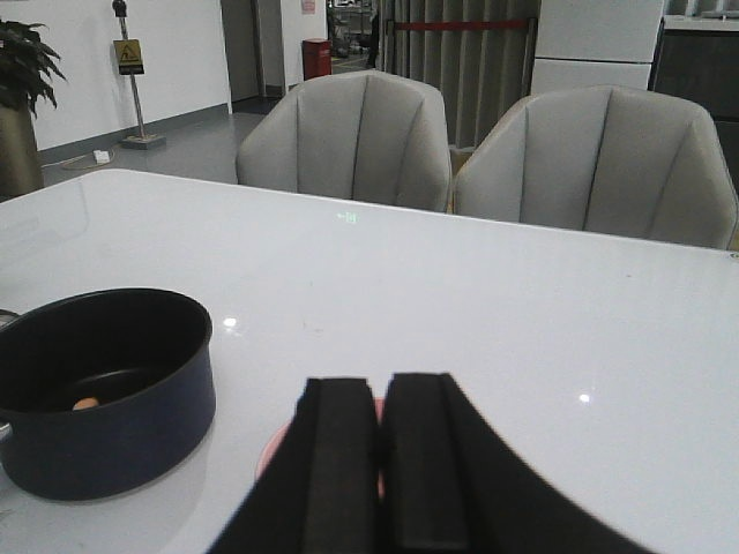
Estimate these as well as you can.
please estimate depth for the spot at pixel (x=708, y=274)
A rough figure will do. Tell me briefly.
That's 29 in.
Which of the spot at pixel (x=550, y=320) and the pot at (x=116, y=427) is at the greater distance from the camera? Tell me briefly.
Farther: the spot at pixel (x=550, y=320)
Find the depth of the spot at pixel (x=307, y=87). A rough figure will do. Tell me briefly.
Estimated at 49 in.
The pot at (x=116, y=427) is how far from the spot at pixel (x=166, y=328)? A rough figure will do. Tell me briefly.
Approximately 6 in.
